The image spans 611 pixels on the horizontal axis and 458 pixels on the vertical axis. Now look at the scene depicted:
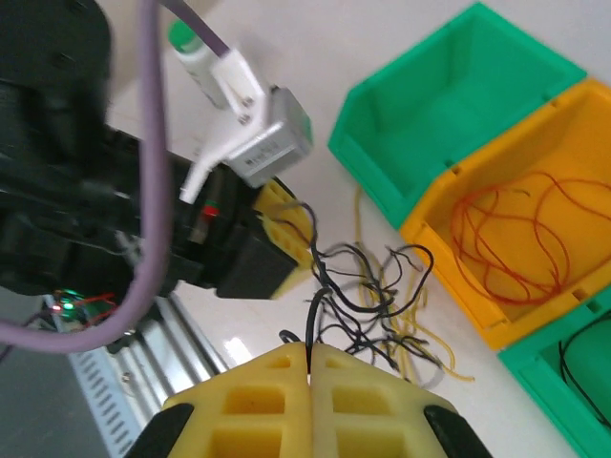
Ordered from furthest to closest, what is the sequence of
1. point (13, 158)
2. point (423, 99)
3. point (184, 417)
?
point (423, 99), point (13, 158), point (184, 417)

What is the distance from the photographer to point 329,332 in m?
0.348

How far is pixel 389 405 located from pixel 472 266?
0.943ft

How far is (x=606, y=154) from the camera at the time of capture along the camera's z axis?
0.296 metres

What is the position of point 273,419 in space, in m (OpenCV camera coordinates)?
(-0.005, 0.031, 0.060)

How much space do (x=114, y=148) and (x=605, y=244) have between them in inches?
14.38

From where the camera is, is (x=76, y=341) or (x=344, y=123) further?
(x=344, y=123)

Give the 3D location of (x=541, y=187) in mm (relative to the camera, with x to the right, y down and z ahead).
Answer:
(212, -37, 331)

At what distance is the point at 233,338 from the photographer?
0.375 meters

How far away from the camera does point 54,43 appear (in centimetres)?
13.6

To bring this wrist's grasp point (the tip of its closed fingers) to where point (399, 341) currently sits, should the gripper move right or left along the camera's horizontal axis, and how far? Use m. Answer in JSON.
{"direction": "right", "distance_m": 0.082}

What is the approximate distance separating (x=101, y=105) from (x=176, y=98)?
39.7 cm

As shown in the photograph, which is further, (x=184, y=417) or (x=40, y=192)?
(x=40, y=192)

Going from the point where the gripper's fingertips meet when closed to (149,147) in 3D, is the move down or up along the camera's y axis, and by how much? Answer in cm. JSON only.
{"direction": "up", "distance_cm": 5.9}

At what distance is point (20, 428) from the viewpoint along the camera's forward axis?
0.413 m

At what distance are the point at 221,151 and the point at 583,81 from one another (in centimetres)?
27.7

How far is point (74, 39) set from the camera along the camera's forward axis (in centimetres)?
14.0

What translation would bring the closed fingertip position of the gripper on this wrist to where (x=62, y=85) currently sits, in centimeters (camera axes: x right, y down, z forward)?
(-8.9, -8.6, 4.0)

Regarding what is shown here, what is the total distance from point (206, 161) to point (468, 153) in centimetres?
20.1

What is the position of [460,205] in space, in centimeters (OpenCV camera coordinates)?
(13.7, -2.0, 32.6)

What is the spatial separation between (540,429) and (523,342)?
0.080 m

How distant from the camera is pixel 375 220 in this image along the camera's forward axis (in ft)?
1.223

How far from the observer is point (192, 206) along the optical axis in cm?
20.4

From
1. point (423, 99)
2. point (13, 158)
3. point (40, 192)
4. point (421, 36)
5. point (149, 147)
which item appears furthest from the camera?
point (421, 36)

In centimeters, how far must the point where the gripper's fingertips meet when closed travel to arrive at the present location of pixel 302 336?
26.9

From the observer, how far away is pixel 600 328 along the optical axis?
0.927 ft

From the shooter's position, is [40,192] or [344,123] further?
[344,123]
